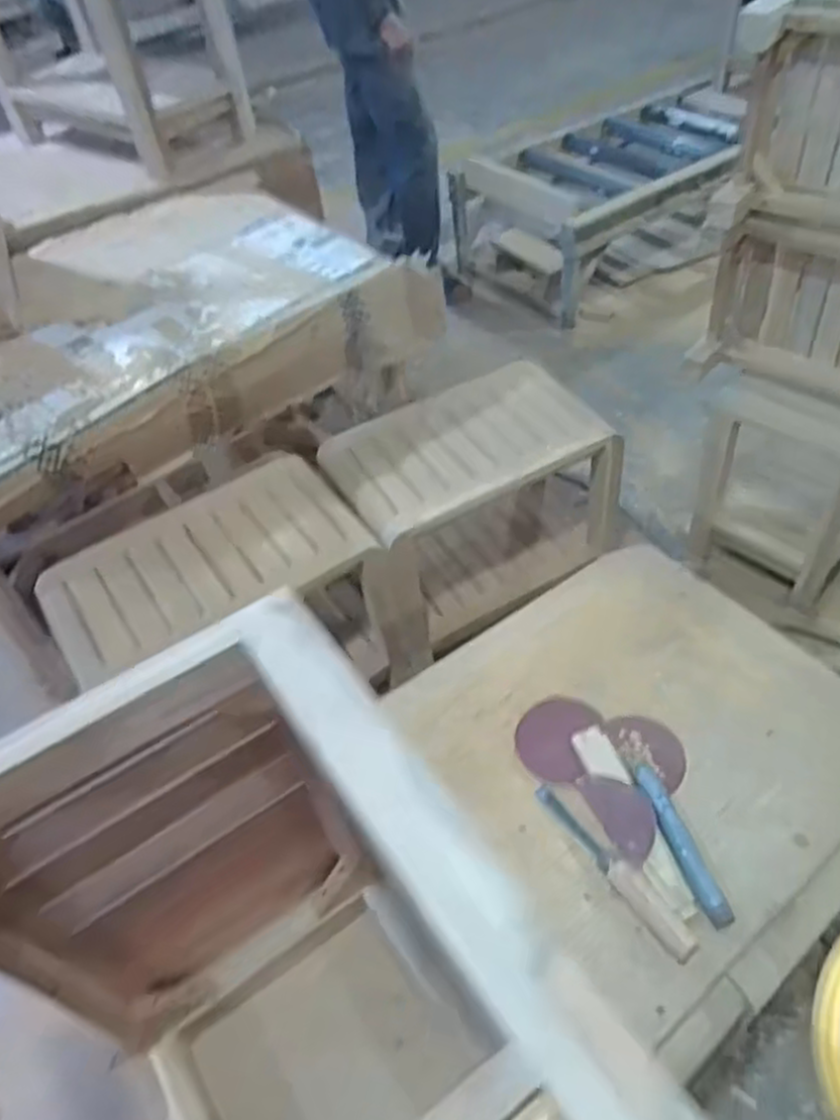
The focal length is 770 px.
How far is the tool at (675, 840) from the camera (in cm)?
89.8
